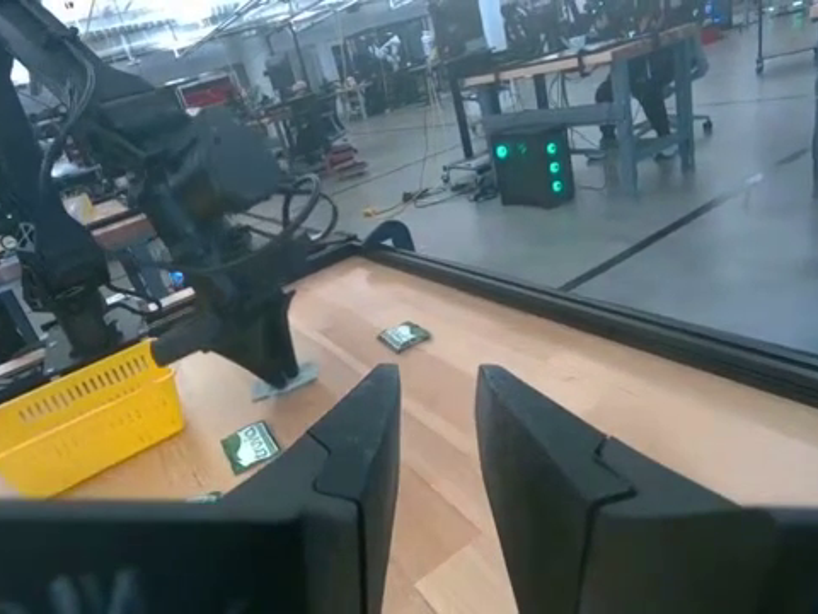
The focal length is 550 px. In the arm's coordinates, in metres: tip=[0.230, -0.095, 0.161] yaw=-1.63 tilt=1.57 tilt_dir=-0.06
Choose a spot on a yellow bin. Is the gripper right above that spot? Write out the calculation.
Yellow bin: at (86, 420)
Where the gripper would land: below the picture
Offset right in the picture ~ -0.286 m
Offset up in the picture ~ 0.276 m
Picture right, in the arm's axes = (cos(yaw), sin(yaw)) = (cos(-1.63), sin(-1.63)) = (-0.059, -0.998)
Picture up, in the arm's axes = (-sin(yaw), cos(yaw)) = (0.998, -0.059)
Move = offset right * picture right + offset up * picture up = -0.286 * (-0.059, -0.998) + 0.276 * (0.998, -0.059) = (0.292, 0.269) m
Target = tip + move = (0.230, -0.095) + (0.292, 0.269) = (0.522, 0.174) m
Distance to move = sqrt(0.292**2 + 0.269**2) = 0.397 m
Lined up (within 0.02 m)? 0.397 >= 0.02, so no
